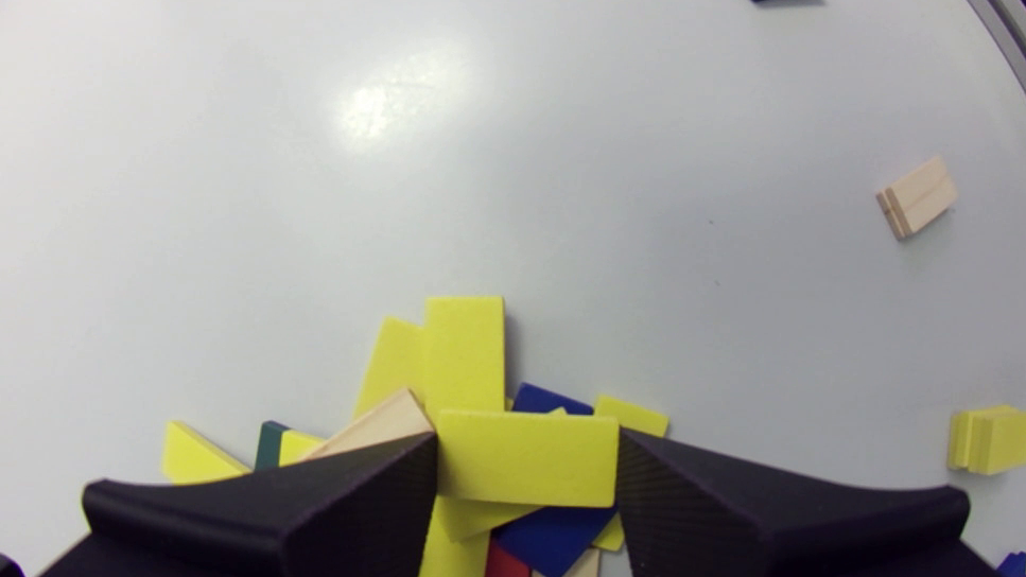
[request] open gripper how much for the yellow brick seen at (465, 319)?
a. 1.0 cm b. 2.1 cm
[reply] b
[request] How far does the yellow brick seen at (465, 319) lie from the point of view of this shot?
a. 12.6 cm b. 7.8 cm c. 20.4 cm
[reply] a
